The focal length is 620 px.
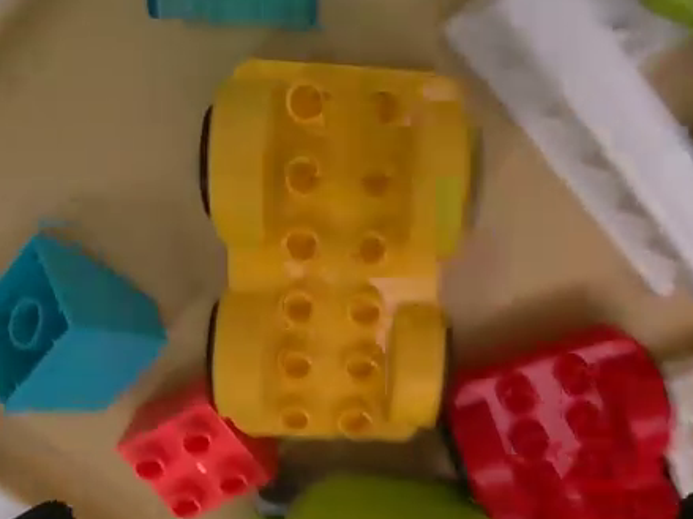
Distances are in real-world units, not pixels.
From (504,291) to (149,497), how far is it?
131mm

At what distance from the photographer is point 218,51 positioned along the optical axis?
0.493 feet

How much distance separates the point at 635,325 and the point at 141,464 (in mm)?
148

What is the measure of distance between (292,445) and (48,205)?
9.7 cm

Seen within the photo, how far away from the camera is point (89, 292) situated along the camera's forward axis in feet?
0.508

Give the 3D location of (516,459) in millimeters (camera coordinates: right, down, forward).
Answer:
(48, 56, 166)

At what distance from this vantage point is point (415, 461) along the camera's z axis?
0.190 meters

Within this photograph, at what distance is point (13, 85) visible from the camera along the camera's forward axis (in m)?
0.154

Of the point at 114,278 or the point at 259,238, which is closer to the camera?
the point at 259,238

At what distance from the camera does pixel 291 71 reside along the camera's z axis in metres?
0.137

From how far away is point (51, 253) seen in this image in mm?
157

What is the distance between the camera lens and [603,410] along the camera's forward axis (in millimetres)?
163

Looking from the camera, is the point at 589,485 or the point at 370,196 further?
the point at 589,485

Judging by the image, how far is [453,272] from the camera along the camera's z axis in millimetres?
172

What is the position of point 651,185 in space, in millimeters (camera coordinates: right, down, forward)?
(63, -15, 125)

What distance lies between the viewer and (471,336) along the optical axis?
179 millimetres

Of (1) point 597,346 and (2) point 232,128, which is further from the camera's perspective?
(1) point 597,346

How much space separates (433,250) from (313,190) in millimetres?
30

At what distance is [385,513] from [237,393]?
57 millimetres

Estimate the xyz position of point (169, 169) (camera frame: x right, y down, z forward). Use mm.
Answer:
(-44, -22, 160)

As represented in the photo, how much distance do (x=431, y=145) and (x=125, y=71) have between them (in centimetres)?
7.5
